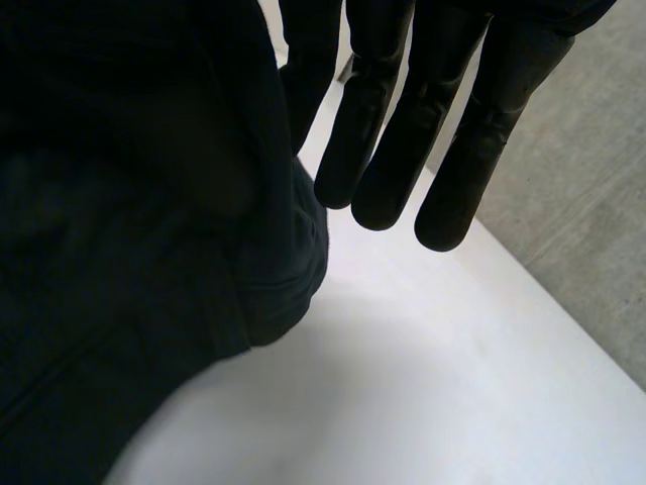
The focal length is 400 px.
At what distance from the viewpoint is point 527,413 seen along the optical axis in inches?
10.68

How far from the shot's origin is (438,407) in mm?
225

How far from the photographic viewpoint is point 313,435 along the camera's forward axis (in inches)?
6.72

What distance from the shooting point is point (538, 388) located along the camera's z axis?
305mm

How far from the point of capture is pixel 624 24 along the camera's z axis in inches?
18.85

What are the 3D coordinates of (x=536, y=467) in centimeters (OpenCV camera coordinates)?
(12.8, 13.5, 23.3)

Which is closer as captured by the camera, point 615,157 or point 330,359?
point 330,359

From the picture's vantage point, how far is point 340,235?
1.061ft

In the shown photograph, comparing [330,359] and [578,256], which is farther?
[578,256]

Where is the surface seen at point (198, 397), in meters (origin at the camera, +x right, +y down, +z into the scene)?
(-0.048, 0.063, 0.157)

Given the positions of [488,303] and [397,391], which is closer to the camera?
[397,391]

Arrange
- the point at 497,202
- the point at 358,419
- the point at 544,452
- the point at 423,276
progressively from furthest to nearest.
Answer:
the point at 497,202 > the point at 423,276 > the point at 544,452 > the point at 358,419

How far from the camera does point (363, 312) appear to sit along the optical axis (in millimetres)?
257

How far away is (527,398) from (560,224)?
1.001ft

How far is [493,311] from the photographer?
372 millimetres

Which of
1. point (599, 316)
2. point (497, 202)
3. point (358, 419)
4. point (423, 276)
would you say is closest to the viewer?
point (358, 419)

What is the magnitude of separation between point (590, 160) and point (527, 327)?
0.251 m

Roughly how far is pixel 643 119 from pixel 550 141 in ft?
0.325

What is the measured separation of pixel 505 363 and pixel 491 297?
100mm

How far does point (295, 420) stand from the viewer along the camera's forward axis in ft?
0.565

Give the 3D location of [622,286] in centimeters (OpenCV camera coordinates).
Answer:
(34.7, 5.4, 45.1)

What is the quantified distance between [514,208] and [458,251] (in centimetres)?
17.1

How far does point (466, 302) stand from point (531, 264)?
235 mm
